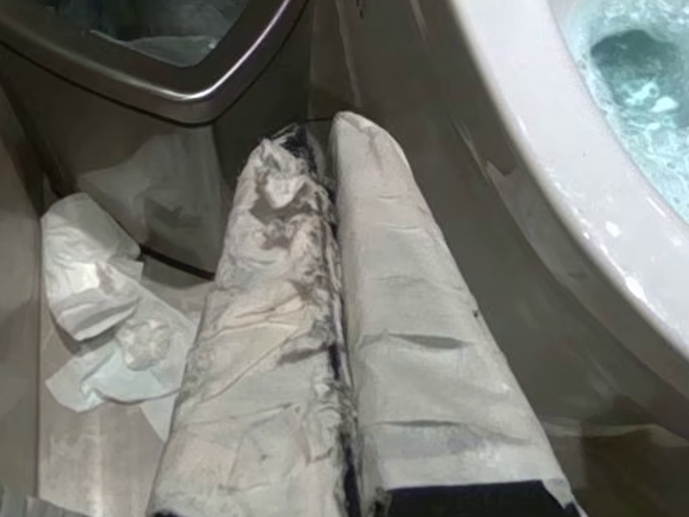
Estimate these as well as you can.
The straight-line distance between the surface at (x=664, y=269) and the surface at (x=640, y=42) is 326 mm.
The vector from the surface at (x=233, y=62) to the surface at (x=598, y=133) has a length of 247 mm.
The surface at (x=640, y=42) lies at roughly 650 mm from the camera.
Along the camera's viewing axis, the surface at (x=105, y=172) is 678 mm out.
Comparing the surface at (x=598, y=133) with the surface at (x=31, y=178), the object at greater depth is the surface at (x=31, y=178).
The camera is separated from the surface at (x=664, y=269) by 379 mm.
Looking through the camera, the surface at (x=42, y=11) is about 561 mm away.
The surface at (x=233, y=62) lies at roughly 554 mm from the camera.
